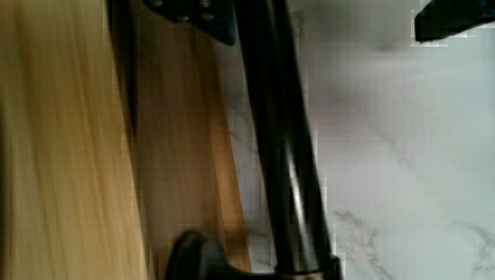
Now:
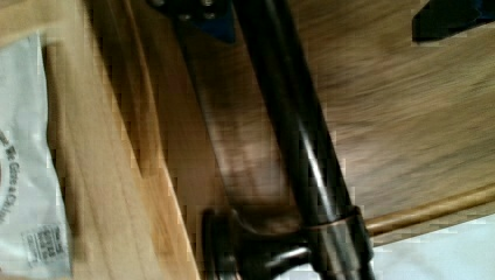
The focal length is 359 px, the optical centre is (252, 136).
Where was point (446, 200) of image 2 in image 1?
out of view
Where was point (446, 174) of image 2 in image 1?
out of view
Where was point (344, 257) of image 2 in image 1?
out of view
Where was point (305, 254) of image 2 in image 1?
out of view
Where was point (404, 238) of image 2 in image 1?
out of view
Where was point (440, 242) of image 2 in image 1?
out of view
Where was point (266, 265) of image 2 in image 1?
out of view
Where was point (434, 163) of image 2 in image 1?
out of view
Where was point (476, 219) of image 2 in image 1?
out of view
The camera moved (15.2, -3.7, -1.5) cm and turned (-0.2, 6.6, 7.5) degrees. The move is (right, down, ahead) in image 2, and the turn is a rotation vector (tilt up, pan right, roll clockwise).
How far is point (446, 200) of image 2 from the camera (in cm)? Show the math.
In image 1: out of view, so can't triangulate
Depth by eye ≈ 20.8 cm
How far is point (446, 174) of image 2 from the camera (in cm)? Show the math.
In image 1: out of view, so can't triangulate
Depth by eye ≈ 20.8 cm
